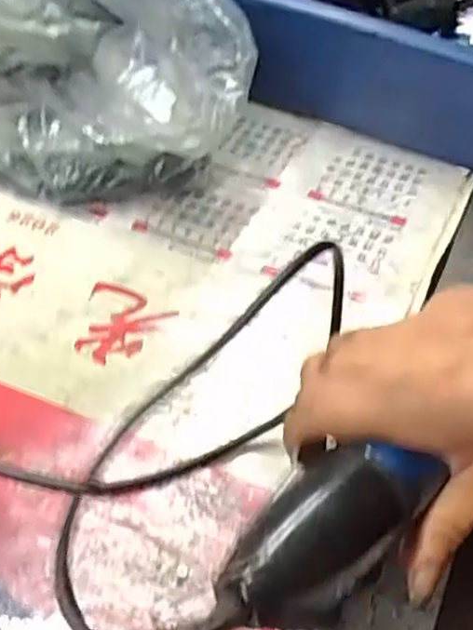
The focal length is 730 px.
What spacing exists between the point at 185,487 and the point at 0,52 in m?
0.311

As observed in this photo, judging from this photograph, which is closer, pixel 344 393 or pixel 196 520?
pixel 344 393

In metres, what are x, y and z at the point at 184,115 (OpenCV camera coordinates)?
(-0.027, -0.105, 0.418)

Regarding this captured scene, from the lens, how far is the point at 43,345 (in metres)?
0.381

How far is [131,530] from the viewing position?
31.0 centimetres

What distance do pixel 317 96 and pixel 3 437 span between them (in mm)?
303

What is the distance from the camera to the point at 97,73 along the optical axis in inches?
17.76

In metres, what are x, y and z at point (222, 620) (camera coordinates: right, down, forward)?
(-0.004, 0.091, 0.209)

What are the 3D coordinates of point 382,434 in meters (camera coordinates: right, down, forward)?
(0.050, 0.041, 0.245)

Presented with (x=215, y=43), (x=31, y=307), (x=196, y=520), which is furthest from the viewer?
(x=215, y=43)

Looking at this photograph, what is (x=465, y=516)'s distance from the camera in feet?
0.819

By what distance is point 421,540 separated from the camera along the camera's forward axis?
0.822 feet

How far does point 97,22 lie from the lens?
18.40 inches

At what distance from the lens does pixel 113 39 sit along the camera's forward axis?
1.515ft

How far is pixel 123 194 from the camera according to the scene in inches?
17.60

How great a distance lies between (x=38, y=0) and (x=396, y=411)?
36.4 centimetres

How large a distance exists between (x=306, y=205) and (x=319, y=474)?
0.238m

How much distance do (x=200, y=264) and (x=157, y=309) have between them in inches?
1.60

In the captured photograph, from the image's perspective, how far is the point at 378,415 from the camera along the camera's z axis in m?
0.243

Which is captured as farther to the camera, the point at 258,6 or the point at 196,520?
the point at 258,6

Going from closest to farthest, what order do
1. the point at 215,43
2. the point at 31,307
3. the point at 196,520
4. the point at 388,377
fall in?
the point at 388,377, the point at 196,520, the point at 31,307, the point at 215,43

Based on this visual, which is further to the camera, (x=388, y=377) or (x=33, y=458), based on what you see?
(x=33, y=458)

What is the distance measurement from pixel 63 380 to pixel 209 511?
0.104m
